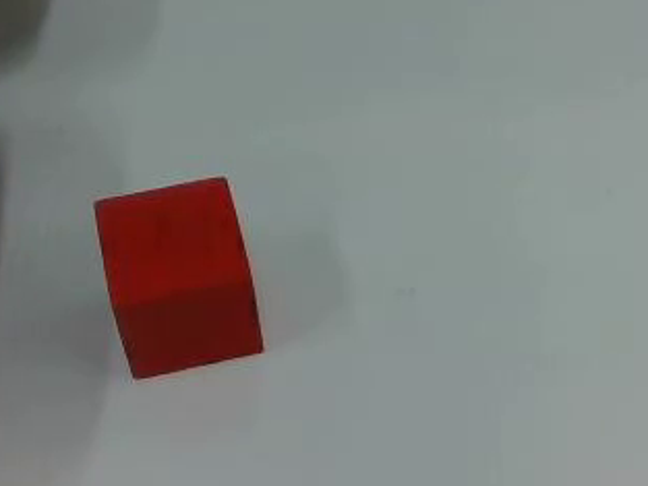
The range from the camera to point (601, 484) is 428 mm.
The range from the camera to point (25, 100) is 566 mm.
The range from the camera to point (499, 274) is 490 mm.
